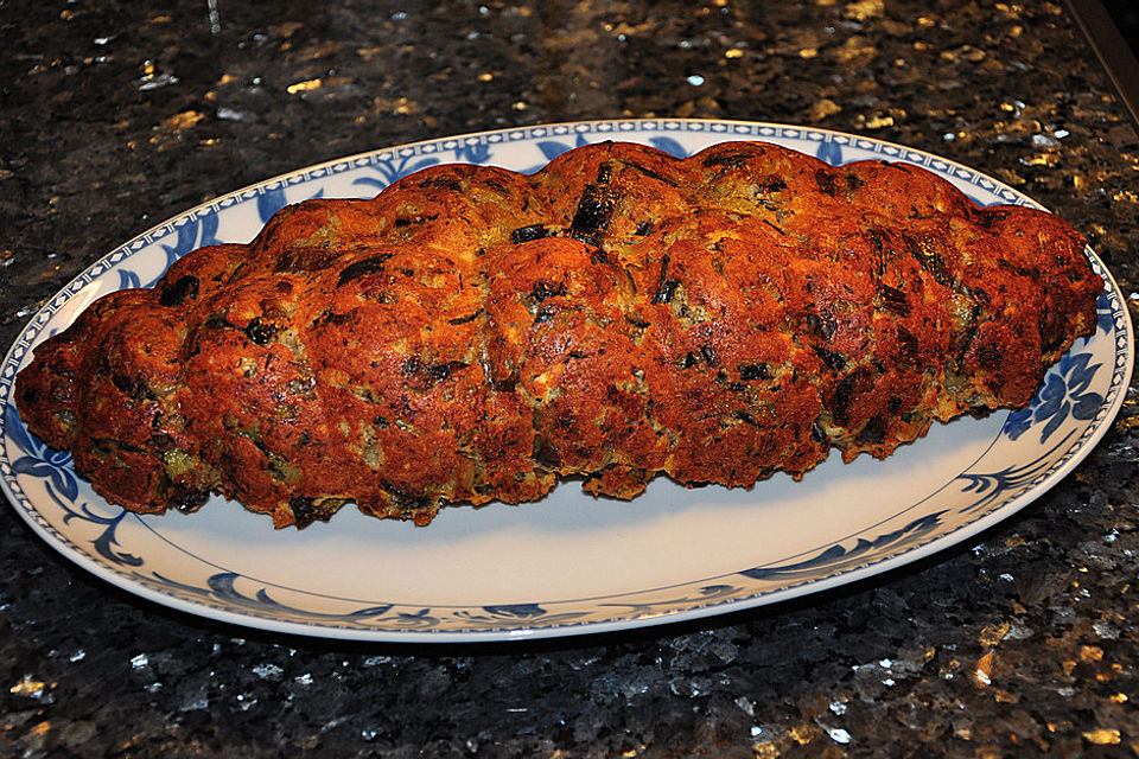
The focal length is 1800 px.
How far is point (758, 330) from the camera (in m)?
0.560
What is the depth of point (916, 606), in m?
0.569
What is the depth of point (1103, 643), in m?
0.556
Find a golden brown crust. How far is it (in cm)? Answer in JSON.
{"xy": [565, 333], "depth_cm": 55.5}
